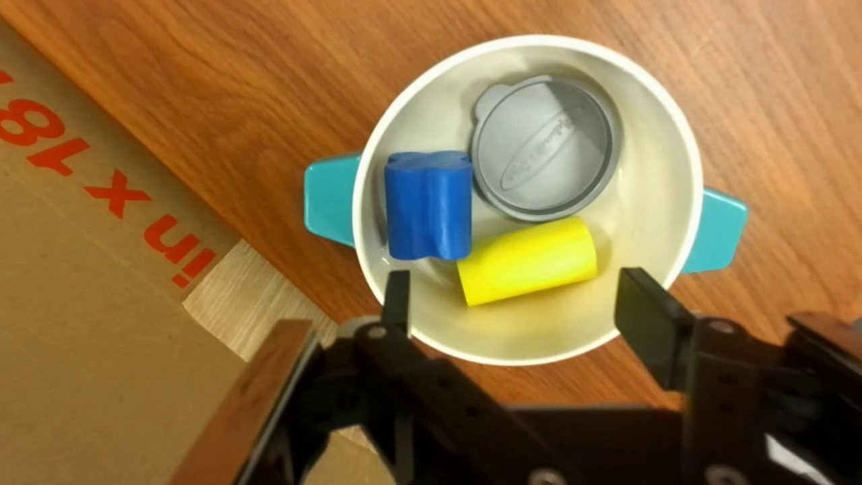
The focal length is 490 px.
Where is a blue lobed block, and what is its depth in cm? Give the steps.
Location: (428, 206)
Endpoints: (428, 152), (428, 257)
Span in the image = 257 − 152 = 105 px
Real span ≈ 4.5 cm
Depth = focal length × real span ÷ span in the image = 490 × 4.5 ÷ 105 = 21.0 cm
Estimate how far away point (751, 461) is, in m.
0.072
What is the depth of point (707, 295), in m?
0.259
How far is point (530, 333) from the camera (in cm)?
21.4
